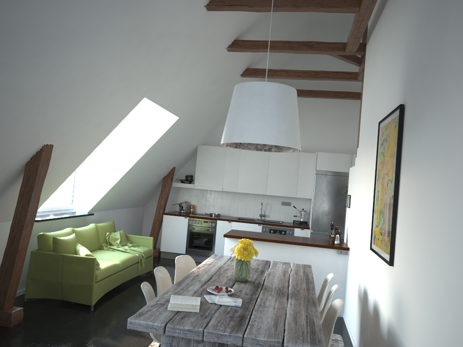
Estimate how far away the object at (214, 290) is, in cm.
305.8
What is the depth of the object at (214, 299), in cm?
287.3
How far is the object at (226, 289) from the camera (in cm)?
306.3
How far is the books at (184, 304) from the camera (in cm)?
268.3
